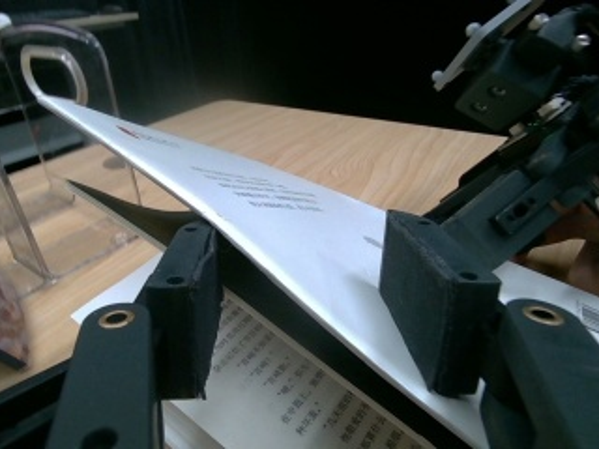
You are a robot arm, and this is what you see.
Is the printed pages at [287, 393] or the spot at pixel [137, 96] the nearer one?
the printed pages at [287, 393]

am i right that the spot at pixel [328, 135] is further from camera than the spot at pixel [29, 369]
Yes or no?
yes

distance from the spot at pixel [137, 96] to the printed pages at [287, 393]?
239.3 centimeters

